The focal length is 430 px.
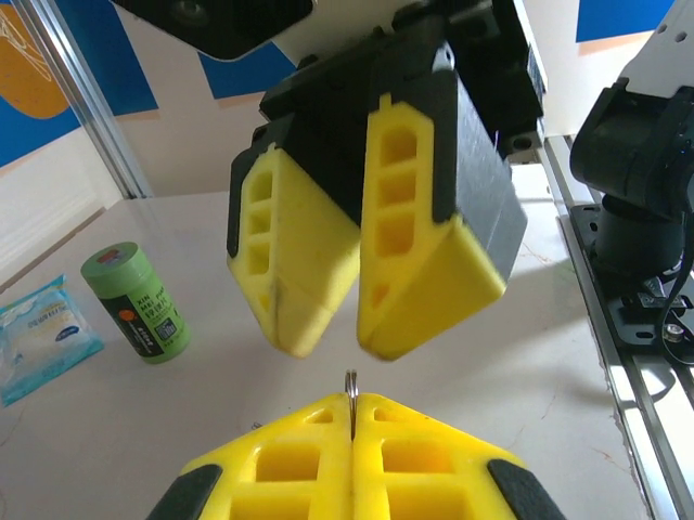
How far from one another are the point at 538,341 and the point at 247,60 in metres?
0.580

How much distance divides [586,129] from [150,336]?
1.295 ft

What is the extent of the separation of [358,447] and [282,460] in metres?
0.014

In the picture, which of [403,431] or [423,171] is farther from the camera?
[423,171]

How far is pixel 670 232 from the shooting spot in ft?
1.048

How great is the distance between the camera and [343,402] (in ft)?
0.281

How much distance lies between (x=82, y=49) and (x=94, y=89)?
63mm

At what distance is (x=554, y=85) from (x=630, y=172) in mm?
357

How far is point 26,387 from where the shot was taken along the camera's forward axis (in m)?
0.402

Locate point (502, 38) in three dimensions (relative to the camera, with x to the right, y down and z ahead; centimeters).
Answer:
(4.3, -6.1, 11.8)

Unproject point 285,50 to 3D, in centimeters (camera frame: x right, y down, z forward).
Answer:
(-2.1, -7.2, 14.5)

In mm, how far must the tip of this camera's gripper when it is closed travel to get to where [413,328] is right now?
26

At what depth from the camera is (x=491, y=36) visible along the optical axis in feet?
0.385

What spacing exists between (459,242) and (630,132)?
27.0 centimetres

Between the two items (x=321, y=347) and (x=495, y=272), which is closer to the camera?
(x=495, y=272)

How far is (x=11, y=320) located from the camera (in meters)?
0.474

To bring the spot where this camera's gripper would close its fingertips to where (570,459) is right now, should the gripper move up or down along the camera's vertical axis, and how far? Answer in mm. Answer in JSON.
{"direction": "down", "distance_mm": 86}

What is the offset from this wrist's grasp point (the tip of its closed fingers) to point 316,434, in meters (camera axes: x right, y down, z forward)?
(-0.007, -0.004, -0.020)

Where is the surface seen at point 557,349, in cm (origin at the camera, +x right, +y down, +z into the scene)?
(15.9, 6.8, 32.0)

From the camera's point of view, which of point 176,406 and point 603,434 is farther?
point 176,406

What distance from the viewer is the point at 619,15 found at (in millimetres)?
521

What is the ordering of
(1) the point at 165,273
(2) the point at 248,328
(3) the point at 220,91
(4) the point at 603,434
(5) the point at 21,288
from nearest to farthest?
(4) the point at 603,434, (2) the point at 248,328, (1) the point at 165,273, (5) the point at 21,288, (3) the point at 220,91

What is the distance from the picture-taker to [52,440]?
34.6 cm

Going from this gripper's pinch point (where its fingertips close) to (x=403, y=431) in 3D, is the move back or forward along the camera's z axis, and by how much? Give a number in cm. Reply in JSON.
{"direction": "back", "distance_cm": 2.0}

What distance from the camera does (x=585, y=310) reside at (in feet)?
1.132

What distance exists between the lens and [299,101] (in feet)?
0.465

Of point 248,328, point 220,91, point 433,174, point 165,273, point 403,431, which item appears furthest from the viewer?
point 220,91
